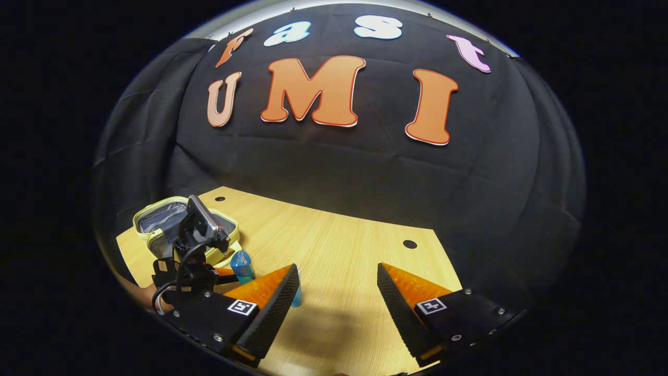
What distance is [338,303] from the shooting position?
0.975ft

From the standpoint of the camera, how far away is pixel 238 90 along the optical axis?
499mm

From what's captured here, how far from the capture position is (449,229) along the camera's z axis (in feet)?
1.95

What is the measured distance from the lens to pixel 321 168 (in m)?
0.60

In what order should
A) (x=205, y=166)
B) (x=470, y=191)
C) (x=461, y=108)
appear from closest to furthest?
(x=461, y=108) < (x=470, y=191) < (x=205, y=166)

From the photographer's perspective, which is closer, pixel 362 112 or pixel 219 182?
pixel 362 112

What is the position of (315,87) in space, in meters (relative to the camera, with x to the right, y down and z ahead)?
(-0.072, -0.403, 0.453)

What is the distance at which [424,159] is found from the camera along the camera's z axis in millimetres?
499

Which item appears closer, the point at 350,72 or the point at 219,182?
the point at 350,72

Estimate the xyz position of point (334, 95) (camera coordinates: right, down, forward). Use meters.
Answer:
(-0.009, -0.361, 0.457)

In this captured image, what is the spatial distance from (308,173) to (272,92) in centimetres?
39.1

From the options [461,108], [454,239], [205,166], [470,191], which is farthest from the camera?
[205,166]

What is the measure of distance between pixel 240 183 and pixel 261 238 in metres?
0.40

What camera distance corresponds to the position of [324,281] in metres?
0.36

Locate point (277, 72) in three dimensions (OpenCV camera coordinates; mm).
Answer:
(-224, -519, 441)

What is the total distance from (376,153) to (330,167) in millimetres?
171

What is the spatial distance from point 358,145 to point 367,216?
317 millimetres

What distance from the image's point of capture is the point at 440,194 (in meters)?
0.54

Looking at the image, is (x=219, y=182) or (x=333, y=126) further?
(x=219, y=182)

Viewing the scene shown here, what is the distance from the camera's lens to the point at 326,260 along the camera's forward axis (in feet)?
1.42

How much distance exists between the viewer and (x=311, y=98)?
18.75 inches

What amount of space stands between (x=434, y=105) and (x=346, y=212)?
1.839 feet

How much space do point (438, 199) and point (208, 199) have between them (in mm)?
1012
